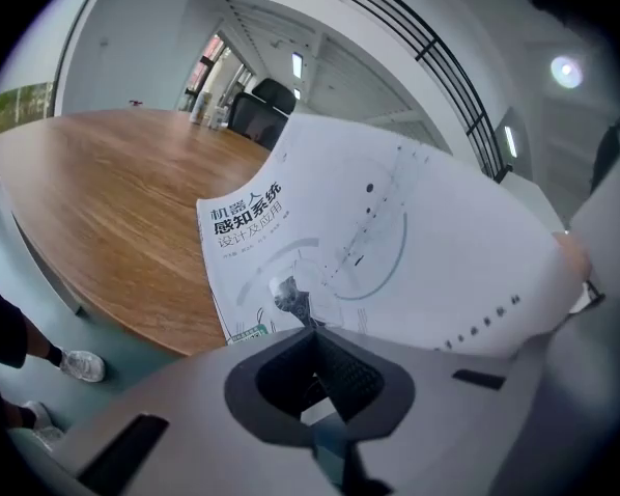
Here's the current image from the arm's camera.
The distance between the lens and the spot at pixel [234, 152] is 47 cm.
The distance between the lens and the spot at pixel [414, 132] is 244 cm.
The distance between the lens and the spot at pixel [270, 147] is 114 cm.
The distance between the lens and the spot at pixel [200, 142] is 36 cm.
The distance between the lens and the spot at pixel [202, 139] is 39 cm.
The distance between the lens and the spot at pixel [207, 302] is 12 cm.
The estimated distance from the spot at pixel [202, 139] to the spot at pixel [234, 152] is 12 cm.
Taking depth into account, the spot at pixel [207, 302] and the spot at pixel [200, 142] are 50 cm apart.
